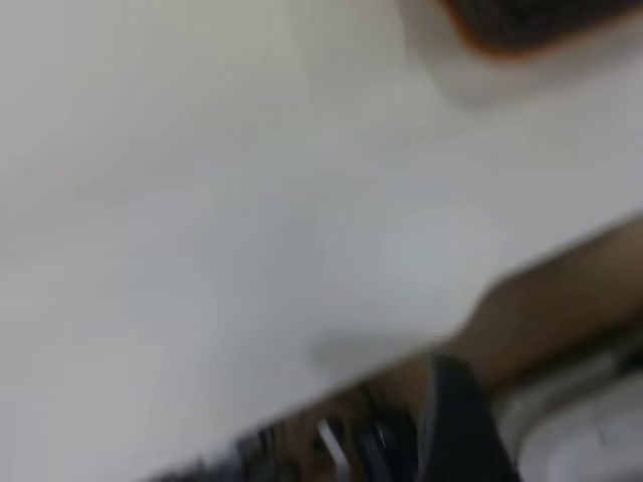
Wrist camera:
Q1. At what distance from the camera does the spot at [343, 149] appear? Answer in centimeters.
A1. 51.6

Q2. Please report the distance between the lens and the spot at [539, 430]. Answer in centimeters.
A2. 103.8

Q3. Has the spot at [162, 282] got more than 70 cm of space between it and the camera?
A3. No.

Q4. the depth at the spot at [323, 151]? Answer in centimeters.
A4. 51.8

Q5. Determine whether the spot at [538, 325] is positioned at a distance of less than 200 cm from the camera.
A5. Yes.

